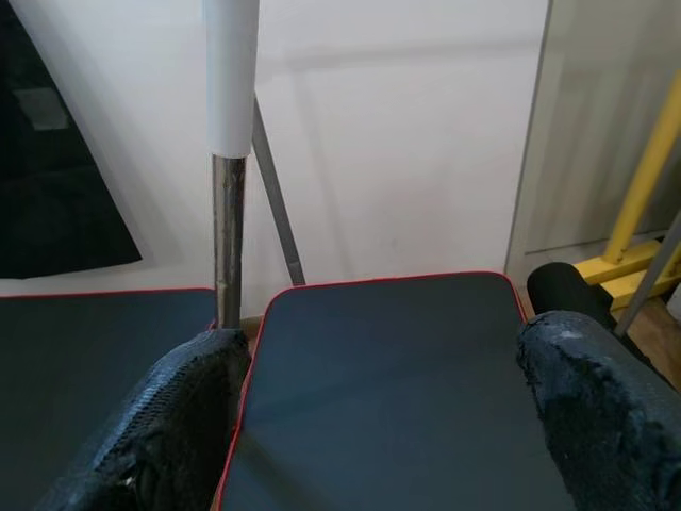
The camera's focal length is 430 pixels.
- the spot at pixel column 78, row 95 z distance from camera: 25.2 inches.
- the spot at pixel column 335, row 416 to the shaft seen at column 227, row 240 dist: 8.2 inches.
- closest to lens, the shaft seen at column 227, row 240 or the spot at pixel column 305, row 55: The shaft seen at column 227, row 240.
